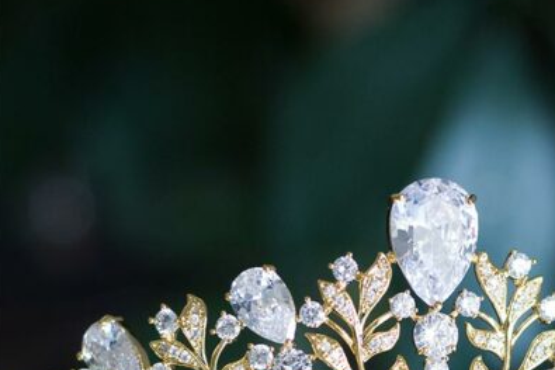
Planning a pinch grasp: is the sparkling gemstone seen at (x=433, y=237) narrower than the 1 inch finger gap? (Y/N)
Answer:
Y.
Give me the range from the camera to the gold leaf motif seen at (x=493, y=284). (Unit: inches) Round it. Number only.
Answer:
8
